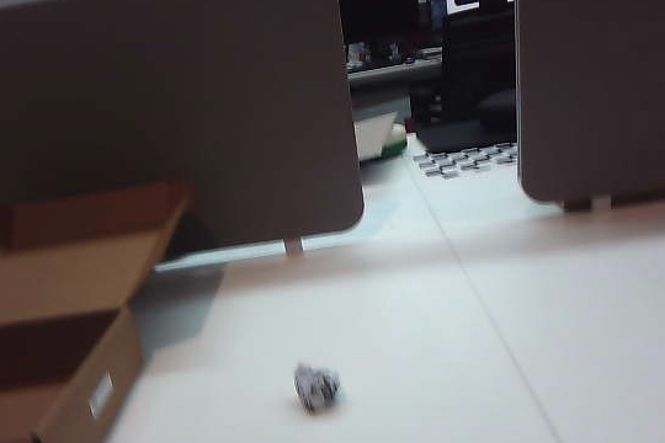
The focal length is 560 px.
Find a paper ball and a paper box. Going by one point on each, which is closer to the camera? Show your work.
Paper ball: at (315, 388), depth ≈ 42.8 cm
Paper box: at (31, 367), depth ≈ 54.0 cm
Depths: 42.8 < 54.0
Closer: paper ball
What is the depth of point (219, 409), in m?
0.46
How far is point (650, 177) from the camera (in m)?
0.70
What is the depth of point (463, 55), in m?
2.71
